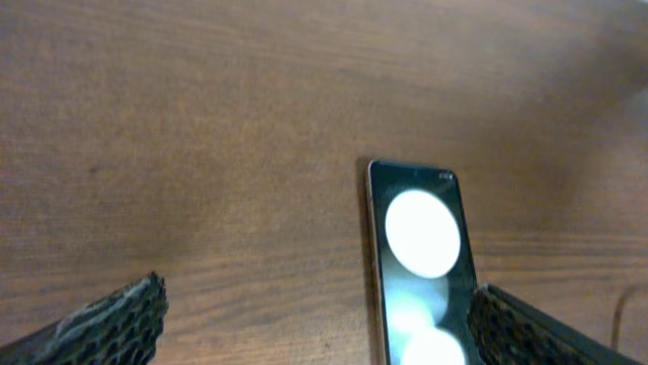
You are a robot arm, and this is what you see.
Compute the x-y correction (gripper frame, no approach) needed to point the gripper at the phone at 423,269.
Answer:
right by 6.1 cm, then down by 6.4 cm
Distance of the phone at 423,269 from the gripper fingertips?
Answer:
12.4 cm
